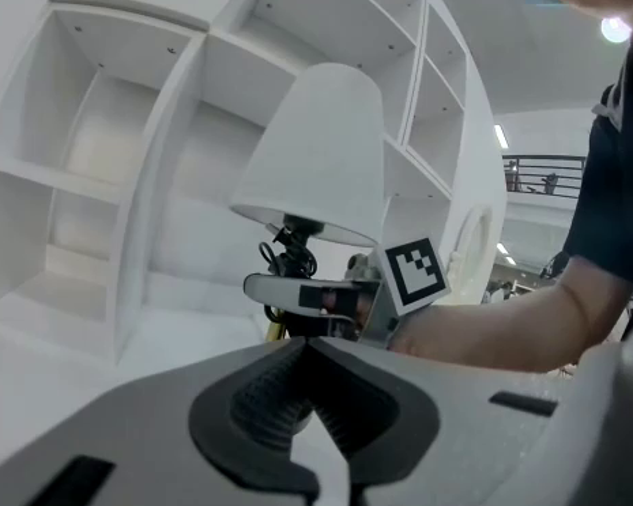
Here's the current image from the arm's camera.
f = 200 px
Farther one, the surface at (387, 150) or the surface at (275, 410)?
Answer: the surface at (387, 150)
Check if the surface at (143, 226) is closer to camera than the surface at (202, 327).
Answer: yes
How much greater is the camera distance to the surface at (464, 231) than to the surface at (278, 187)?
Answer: 95.1 cm
